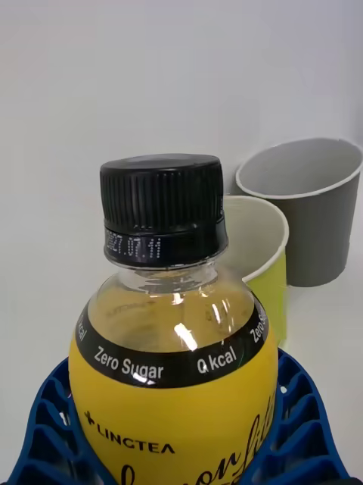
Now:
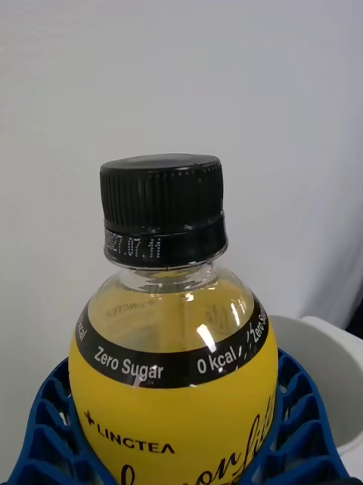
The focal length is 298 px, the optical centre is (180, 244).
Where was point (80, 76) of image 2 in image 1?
out of view
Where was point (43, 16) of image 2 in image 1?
out of view
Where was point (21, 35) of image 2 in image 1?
out of view
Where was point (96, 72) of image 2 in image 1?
out of view
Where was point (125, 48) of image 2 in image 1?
out of view
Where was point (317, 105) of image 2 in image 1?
out of view
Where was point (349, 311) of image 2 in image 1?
out of view
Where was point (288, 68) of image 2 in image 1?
out of view
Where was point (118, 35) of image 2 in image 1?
out of view
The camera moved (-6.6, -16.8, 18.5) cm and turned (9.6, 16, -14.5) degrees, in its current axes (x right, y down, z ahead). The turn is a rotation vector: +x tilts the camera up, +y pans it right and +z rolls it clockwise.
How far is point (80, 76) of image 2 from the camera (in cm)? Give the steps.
In image 1: out of view, so can't triangulate
Estimated depth ≈ 20.0 cm
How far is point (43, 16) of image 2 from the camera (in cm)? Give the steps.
In image 1: out of view, so can't triangulate
Estimated depth ≈ 17.5 cm
